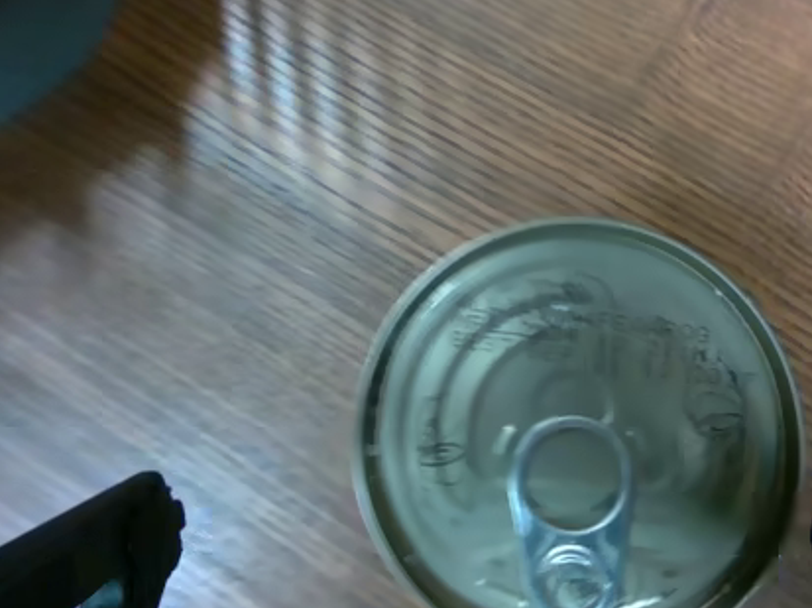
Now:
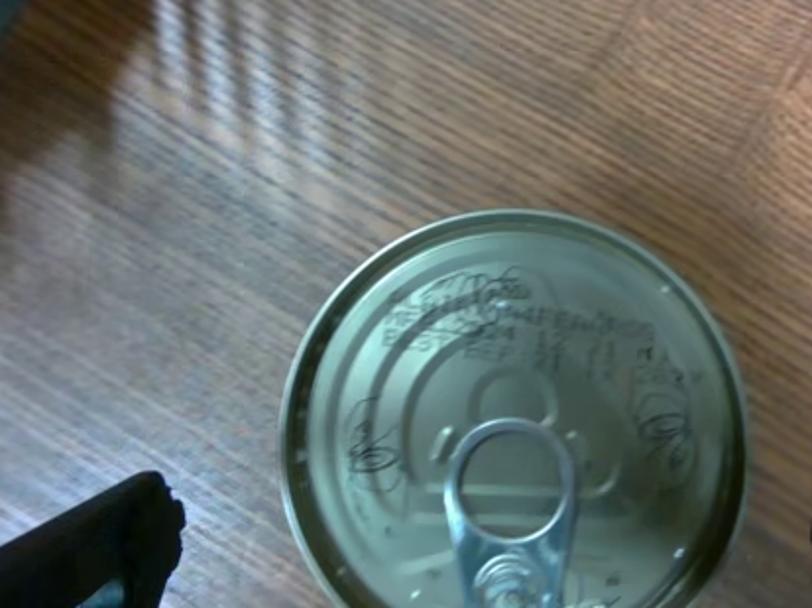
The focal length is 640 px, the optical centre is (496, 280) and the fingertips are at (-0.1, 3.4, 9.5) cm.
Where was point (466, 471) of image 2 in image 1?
[531, 466]
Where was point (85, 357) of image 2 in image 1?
[160, 357]
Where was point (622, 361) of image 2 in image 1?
[678, 362]
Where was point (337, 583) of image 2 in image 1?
[408, 569]
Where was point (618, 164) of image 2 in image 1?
[667, 174]
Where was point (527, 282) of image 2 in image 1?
[589, 287]
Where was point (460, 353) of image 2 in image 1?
[524, 354]
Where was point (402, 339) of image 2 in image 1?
[469, 340]
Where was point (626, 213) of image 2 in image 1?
[673, 221]
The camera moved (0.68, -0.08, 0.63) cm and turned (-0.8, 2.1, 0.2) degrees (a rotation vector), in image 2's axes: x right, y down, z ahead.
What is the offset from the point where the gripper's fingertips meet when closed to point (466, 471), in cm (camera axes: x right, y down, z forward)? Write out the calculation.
In image 1: (531, 466)
Lens distortion: small
Without the rotation = (531, 466) rotated by (0.8, -2.1, -0.2) degrees = (508, 456)
Parallax in x = 508 - 466 = 42 px
Pixels from centre = 508 - 496 = 12 px
Depth = (focal length * move right - pixels from centre * move ahead) / parallax = (640 * 0.68 - 12 * 0.63) / 42 = (435.2 - 7.56) / 42 = 427.64 / 42 = 10.2 cm
Right of the camera = (x - centre x) * depth / focal length = (466 - 496) * 10.2 / 640 = -0.5 cm
Down from the camera = (y - centre y) * depth / focal length = (471 - 280) * 10.2 / 640 = 3.0 cm
From the fingertips = (right, down, depth) - fingertips = (-0.5, 3.0, 10.2) - (-0.1, 3.4, 9.5) = (-0.4, -0.4, 0.7) cm
Would closing now pinch that exact spot? maybe
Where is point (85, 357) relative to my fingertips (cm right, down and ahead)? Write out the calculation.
In image 1: (160, 357)
Lens distortion: small
Without the rotation = (160, 357) rotated by (0.8, -2.1, -0.2) degrees = (130, 351)
Parallax in x = 130 - 85 = 45 px
Pixels from centre = 130 - 496 = -366 px
Depth = (focal length * move right - pixels from centre * move ahead) / parallax = (640 * 0.68 - (-366) * 0.63) / 45 = (435.2 - (-230.58)) / 45 = 665.78 / 45 = 14.8 cm
Right of the camera = (x - centre x) * depth / focal length = (85 - 496) * 14.8 / 640 = -9.5 cm
Down from the camera = (y - centre y) * depth / focal length = (357 - 280) * 14.8 / 640 = 1.8 cm
From the fingertips = (right, down, depth) - fingertips = (-9.5, 1.8, 14.8) - (-0.1, 3.4, 9.5) = (-9.4, -1.6, 5.3) cm
Would closing now pinch that exact spot? no
